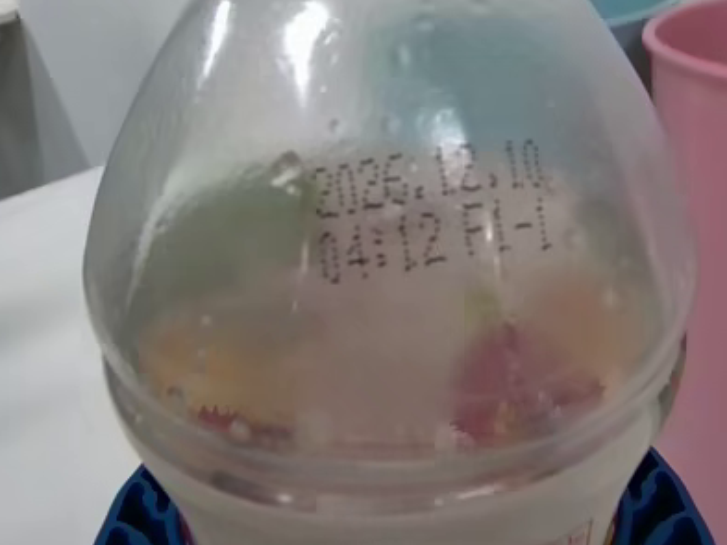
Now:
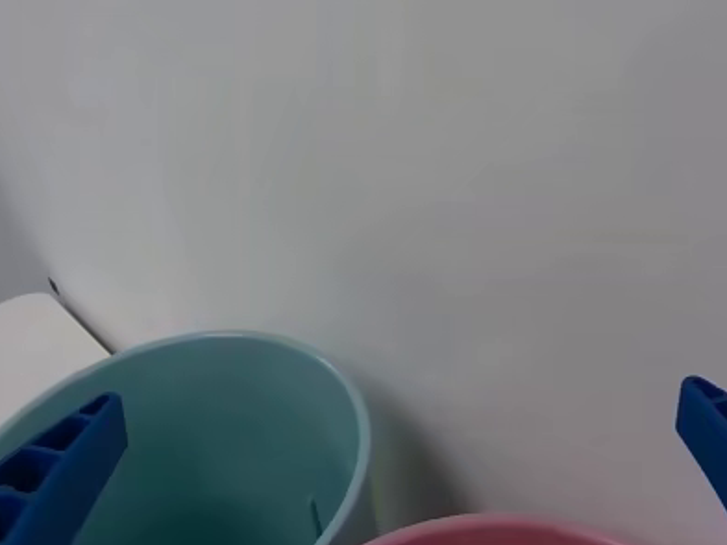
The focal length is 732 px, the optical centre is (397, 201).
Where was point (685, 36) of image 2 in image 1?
out of view
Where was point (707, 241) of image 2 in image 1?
out of view
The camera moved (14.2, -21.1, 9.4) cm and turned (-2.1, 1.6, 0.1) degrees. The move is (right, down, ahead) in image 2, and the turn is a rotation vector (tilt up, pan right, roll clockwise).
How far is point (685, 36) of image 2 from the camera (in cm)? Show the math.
Match in image 1: out of view, so can't triangulate
Depth by eye ~ 16.8 cm
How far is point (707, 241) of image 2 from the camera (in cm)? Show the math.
Match in image 1: out of view, so can't triangulate
Depth by eye ~ 18.5 cm
